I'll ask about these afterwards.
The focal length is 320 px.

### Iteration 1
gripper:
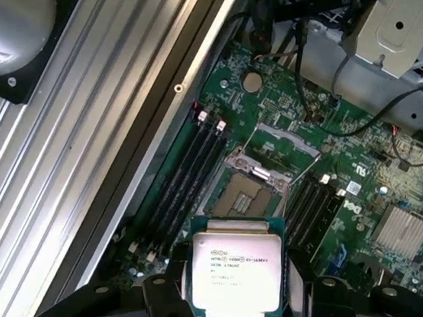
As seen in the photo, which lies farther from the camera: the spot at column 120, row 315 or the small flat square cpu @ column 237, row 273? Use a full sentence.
Of the spot at column 120, row 315 and the small flat square cpu @ column 237, row 273, the camera is farther from the small flat square cpu @ column 237, row 273.

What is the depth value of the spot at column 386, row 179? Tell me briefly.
The spot at column 386, row 179 sits 33.0cm from the camera.

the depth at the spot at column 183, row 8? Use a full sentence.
In this image, the depth of the spot at column 183, row 8 is roughly 34.6cm.


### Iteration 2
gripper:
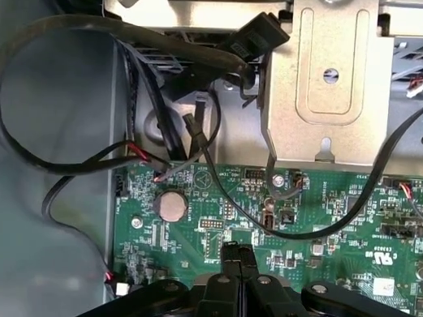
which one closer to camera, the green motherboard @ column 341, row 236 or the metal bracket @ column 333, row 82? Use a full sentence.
In the depth comparison of the green motherboard @ column 341, row 236 and the metal bracket @ column 333, row 82, the closer one is the metal bracket.

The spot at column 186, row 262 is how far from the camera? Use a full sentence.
In camera coordinates, the spot at column 186, row 262 has a depth of 22.1cm.

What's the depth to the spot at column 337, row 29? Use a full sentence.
The spot at column 337, row 29 is at a depth of 12.9cm.

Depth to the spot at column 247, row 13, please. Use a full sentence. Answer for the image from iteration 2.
The image puts the spot at column 247, row 13 at a depth of 13.4cm.


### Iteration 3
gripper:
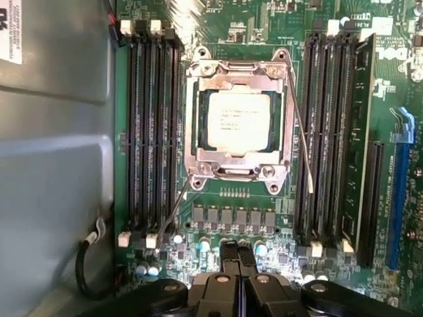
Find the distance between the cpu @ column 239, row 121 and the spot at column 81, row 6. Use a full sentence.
Measured point to point, the cpu @ column 239, row 121 and the spot at column 81, row 6 are 11.9cm apart.

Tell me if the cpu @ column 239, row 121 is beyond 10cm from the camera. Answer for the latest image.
Yes.

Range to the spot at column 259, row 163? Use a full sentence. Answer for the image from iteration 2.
Measured from the camera, the spot at column 259, row 163 is 22.8cm away.


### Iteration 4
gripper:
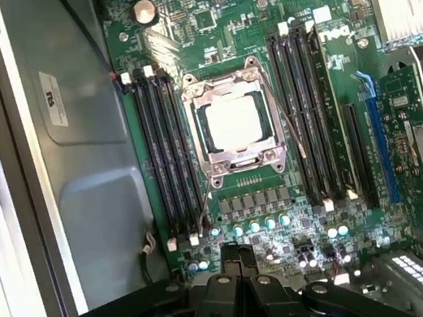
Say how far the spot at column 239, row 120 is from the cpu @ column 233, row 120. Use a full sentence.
The segment joining the spot at column 239, row 120 and the cpu @ column 233, row 120 has a length of 0.5cm.


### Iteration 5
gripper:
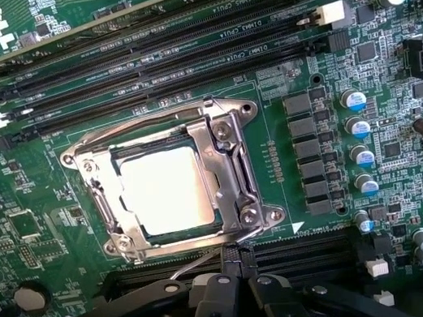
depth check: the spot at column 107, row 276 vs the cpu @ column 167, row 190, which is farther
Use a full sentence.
Of the spot at column 107, row 276 and the cpu @ column 167, row 190, the one with the larger depth is the spot at column 107, row 276.


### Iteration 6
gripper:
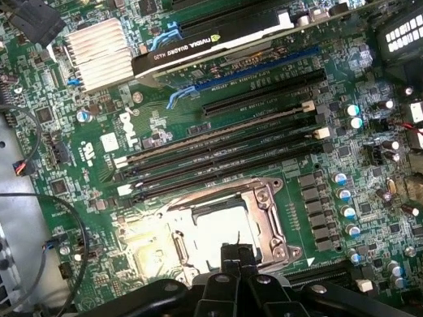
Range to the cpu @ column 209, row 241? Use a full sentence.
From the lens, the cpu @ column 209, row 241 is about 24.3cm away.

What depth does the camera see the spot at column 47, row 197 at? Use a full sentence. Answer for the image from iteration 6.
The camera is separated from the spot at column 47, row 197 by 24.7cm.

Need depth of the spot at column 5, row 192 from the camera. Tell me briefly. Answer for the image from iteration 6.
The depth of the spot at column 5, row 192 is 27.9cm.

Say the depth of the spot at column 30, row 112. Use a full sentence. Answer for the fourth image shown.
The spot at column 30, row 112 appears at a camera distance of 13.7cm.

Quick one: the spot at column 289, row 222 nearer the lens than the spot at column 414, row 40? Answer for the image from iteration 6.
No.

